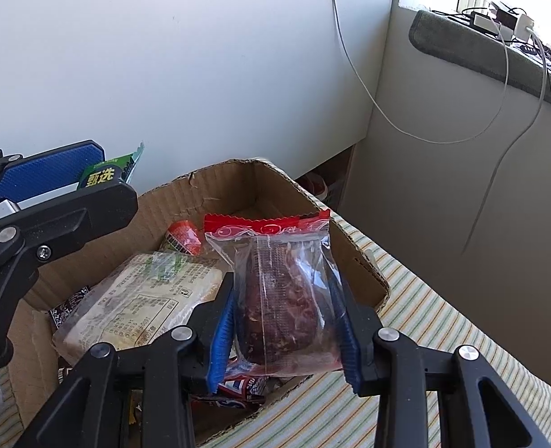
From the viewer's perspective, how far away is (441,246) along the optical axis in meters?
0.539

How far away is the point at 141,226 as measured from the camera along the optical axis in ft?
0.691

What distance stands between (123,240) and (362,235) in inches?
8.46

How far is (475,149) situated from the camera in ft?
1.256

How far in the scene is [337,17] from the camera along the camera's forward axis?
0.300 metres

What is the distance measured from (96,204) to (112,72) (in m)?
0.185

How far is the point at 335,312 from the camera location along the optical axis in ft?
0.292

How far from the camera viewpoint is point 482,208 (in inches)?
16.51

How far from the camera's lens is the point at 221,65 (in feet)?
0.839

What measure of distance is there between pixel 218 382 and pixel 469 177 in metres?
0.528

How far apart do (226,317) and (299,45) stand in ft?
1.119

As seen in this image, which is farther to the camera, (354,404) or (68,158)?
(354,404)

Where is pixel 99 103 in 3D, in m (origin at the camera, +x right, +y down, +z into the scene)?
(-0.157, -0.105, 0.192)

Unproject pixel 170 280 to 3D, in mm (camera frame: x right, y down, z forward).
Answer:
(-65, 36, 162)

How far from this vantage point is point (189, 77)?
241mm

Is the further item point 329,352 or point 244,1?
point 244,1

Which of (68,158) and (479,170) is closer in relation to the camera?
(68,158)

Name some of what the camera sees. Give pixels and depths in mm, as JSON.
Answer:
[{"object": "striped cloth", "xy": [438, 332], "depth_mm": 188}, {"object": "open brown cardboard box", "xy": [263, 184], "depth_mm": 239}, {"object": "dark red-brown filling", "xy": [281, 292], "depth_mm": 92}]
